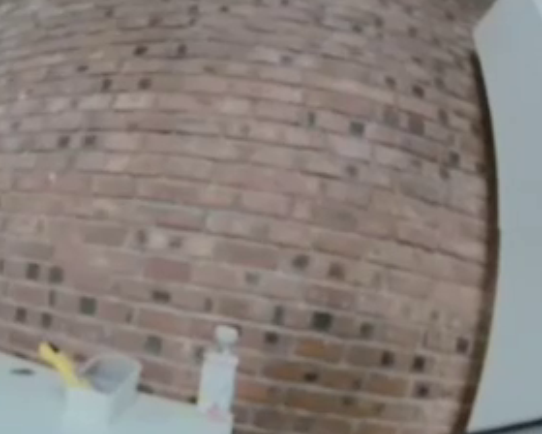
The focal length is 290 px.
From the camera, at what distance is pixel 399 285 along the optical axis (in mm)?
649

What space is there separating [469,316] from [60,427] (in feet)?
2.919

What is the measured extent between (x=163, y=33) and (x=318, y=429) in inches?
43.10

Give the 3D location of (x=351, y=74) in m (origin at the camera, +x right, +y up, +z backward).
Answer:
(0.215, 0.377, -0.787)

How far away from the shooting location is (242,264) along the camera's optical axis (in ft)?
2.036

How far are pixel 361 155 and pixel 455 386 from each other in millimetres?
600

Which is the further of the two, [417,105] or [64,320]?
[417,105]

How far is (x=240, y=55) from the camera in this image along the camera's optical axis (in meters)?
0.770

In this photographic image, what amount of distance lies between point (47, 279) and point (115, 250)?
19.6 centimetres

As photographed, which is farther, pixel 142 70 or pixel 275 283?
pixel 142 70

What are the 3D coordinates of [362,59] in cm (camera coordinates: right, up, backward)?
(25.6, 43.5, -80.7)

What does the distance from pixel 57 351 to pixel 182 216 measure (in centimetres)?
38.3

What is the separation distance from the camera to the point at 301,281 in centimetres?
62.4

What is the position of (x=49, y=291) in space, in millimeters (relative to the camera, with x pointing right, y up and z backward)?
(-524, -152, -554)

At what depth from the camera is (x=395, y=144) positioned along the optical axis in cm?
74.3

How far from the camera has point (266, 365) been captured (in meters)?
0.567

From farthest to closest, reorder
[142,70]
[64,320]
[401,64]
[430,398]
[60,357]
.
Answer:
[401,64]
[142,70]
[430,398]
[64,320]
[60,357]

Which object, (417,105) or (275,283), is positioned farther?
(417,105)

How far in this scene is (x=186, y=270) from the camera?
23.78 inches

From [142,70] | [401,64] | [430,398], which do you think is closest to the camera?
[430,398]

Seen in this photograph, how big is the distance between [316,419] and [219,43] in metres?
0.967

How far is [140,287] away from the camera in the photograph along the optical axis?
582 millimetres

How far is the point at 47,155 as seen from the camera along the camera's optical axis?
64.9 cm
